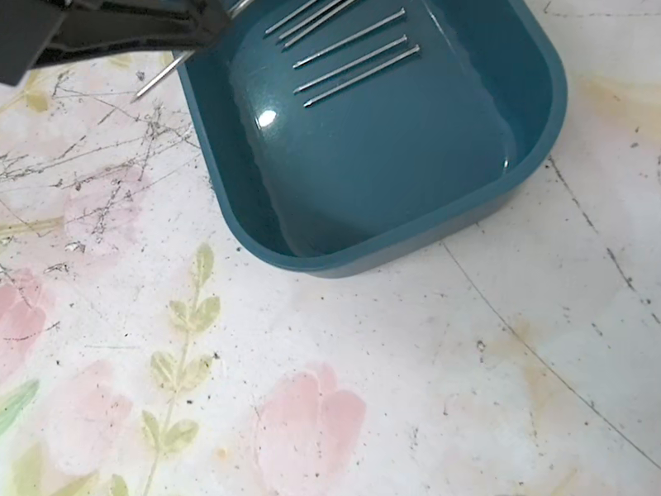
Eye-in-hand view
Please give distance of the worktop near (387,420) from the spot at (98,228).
22.1 cm
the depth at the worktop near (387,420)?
29.6 cm
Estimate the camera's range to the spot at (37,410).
33.7 cm
